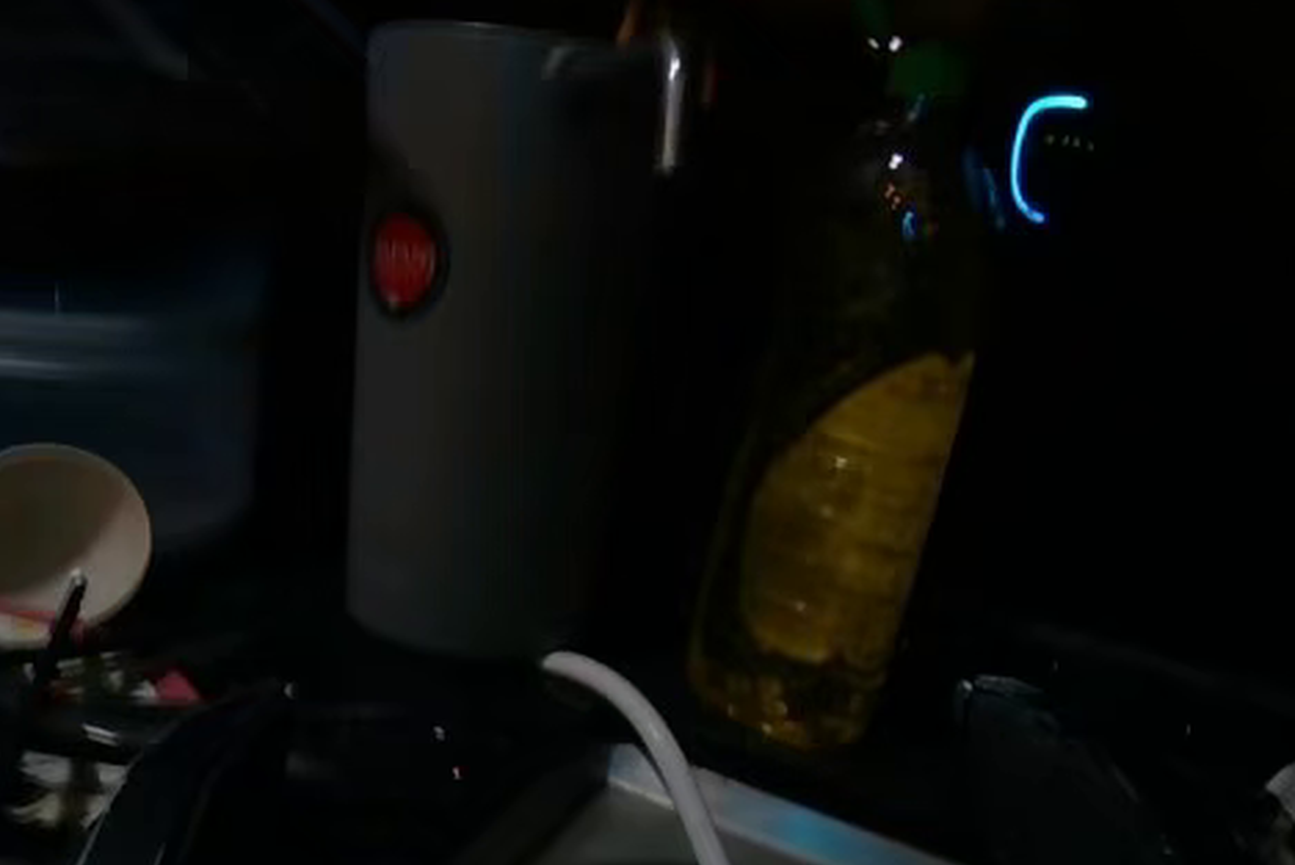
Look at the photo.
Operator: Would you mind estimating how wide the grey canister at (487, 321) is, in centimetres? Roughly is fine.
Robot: 12 cm.
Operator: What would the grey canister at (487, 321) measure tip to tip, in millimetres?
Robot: 239 mm.
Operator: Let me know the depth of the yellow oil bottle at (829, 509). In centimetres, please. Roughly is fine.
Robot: 45 cm.
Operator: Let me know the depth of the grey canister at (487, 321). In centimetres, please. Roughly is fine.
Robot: 42 cm.
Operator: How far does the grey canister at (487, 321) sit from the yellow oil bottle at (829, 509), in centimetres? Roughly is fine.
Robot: 16 cm.
